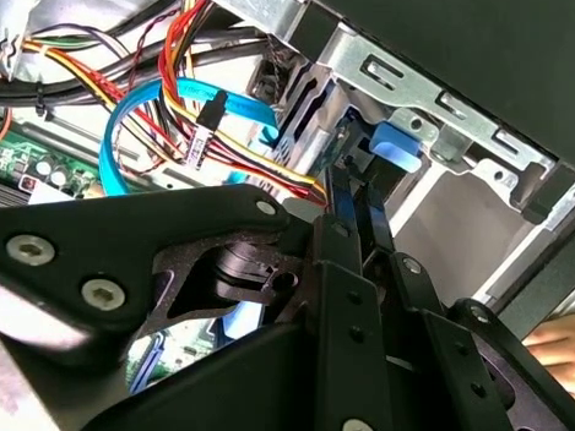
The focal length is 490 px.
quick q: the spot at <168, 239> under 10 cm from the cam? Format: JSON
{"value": true}
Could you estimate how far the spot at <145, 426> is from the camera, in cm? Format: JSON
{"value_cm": 6.2}
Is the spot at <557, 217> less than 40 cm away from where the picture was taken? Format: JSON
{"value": true}
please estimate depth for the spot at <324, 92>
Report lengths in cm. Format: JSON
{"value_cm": 19.2}
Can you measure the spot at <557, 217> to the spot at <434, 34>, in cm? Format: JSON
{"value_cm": 7.9}
